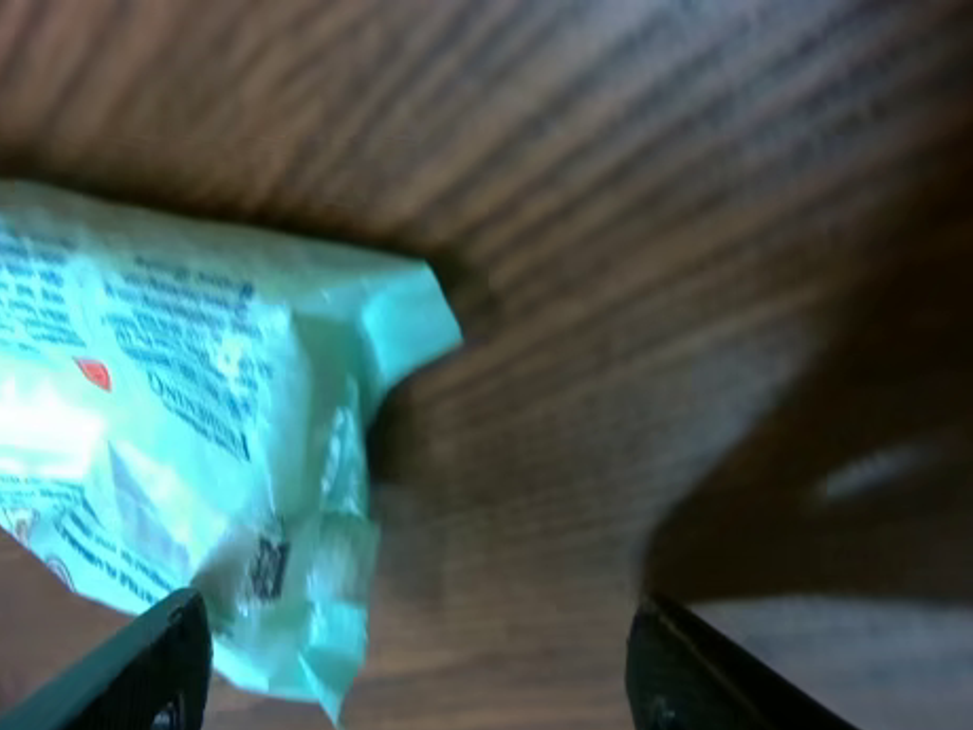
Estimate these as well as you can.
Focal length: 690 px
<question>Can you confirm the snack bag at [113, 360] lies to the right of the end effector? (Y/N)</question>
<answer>N</answer>
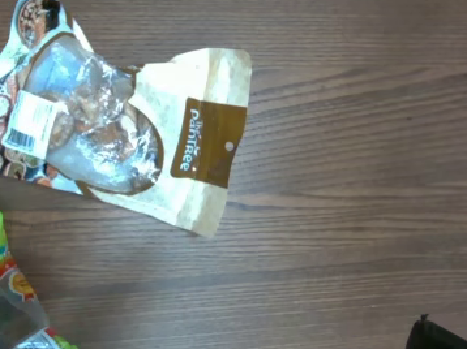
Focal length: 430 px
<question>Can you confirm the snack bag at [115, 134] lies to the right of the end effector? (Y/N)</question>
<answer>N</answer>
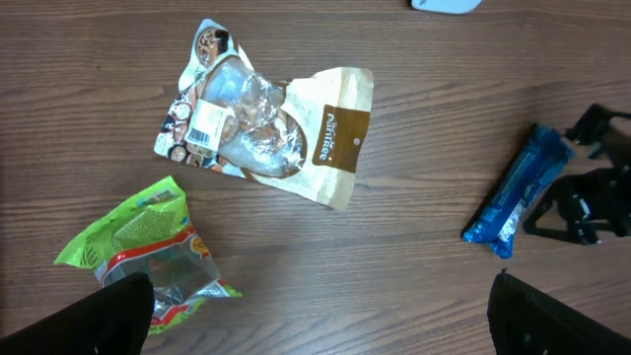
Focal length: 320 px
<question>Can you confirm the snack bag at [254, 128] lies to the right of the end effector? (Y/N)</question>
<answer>N</answer>
